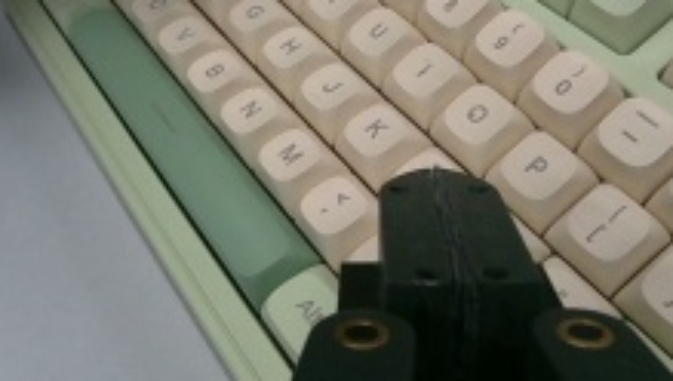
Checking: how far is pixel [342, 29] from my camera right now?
about 177 mm
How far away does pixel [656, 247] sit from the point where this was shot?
about 125 mm
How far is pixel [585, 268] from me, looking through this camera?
about 128 mm
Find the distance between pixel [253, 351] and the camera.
about 142 mm
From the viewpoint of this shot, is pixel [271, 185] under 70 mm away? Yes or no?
no
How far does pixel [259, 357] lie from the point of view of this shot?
about 141 mm
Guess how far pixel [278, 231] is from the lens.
about 151 mm
